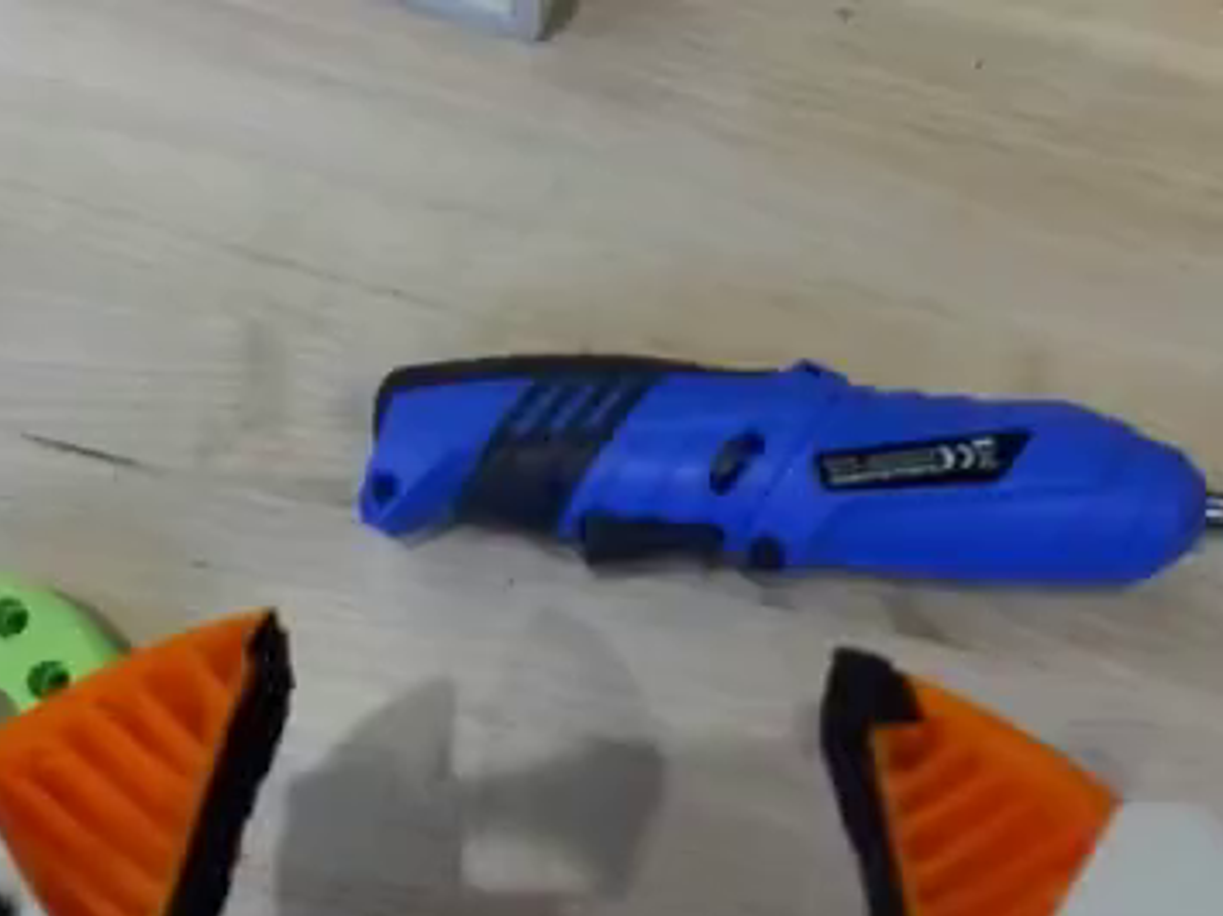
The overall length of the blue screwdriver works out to 7.8 inches.
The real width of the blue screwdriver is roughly 1.9 inches.
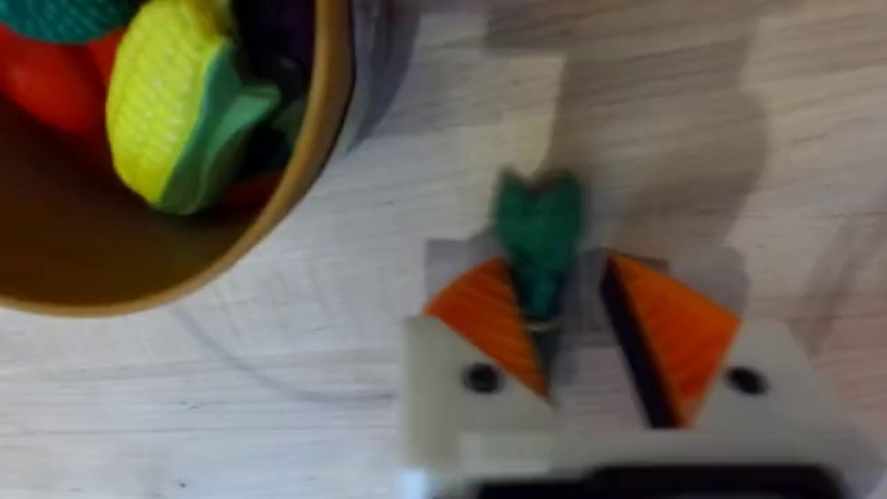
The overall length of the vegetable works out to 2.2 inches.
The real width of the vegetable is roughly 1.2 inches.
